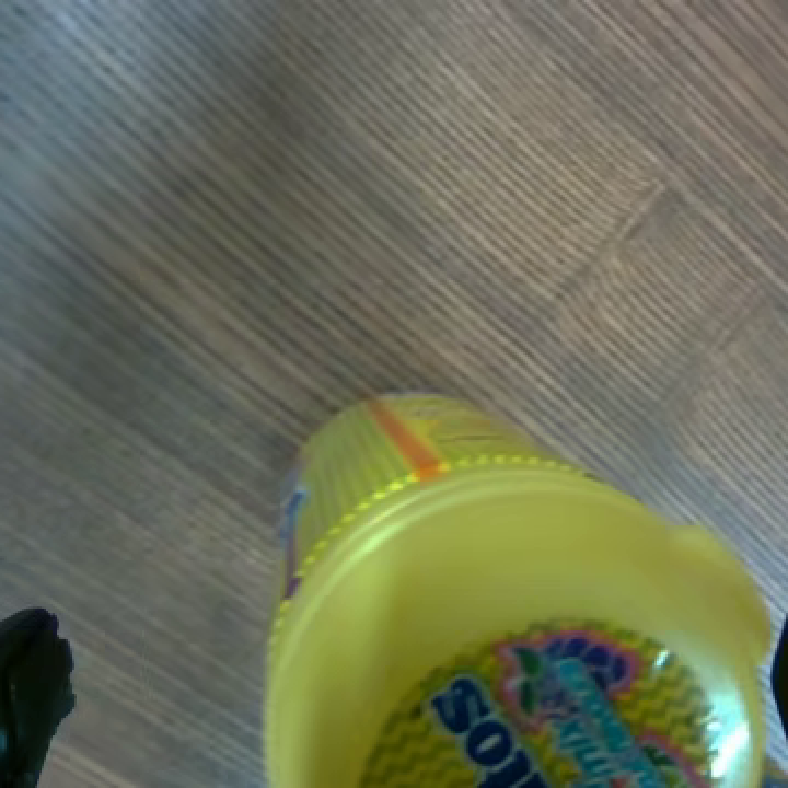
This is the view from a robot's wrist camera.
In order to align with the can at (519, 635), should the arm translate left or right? Right
